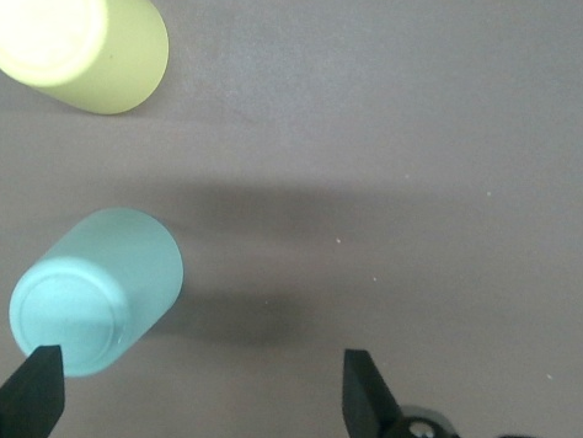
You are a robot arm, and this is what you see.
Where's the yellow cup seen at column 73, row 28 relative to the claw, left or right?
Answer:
Left.
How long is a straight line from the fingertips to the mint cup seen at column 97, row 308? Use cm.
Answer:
Approx. 6.8 centimetres.
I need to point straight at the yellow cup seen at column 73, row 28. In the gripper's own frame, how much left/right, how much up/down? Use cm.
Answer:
5.7 centimetres to the left / 12.1 centimetres up.
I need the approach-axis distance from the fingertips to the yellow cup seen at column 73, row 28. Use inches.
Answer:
Approx. 1.8 inches.
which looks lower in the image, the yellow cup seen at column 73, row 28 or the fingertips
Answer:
The fingertips.
